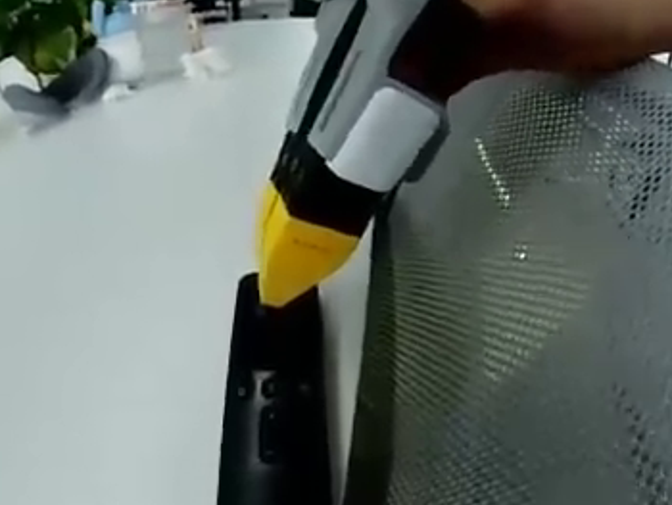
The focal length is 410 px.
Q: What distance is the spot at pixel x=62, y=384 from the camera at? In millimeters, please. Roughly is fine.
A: Depth: 144 millimeters.
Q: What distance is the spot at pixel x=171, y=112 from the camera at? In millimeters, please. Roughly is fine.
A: Depth: 423 millimeters.
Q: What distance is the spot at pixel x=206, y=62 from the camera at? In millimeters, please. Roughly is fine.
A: Depth: 546 millimeters.
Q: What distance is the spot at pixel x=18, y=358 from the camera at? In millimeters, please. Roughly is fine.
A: Depth: 154 millimeters.
